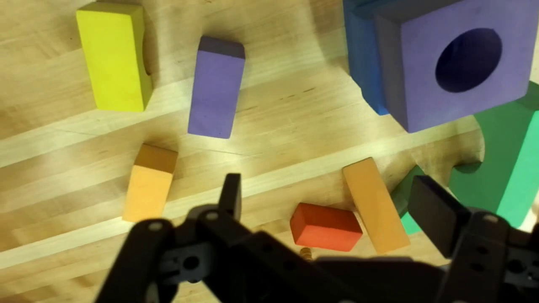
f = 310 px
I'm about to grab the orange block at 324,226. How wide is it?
0.050 m.
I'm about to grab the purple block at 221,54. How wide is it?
0.036 m.
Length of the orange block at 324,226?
0.087 m.
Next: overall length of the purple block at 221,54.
0.081 m.
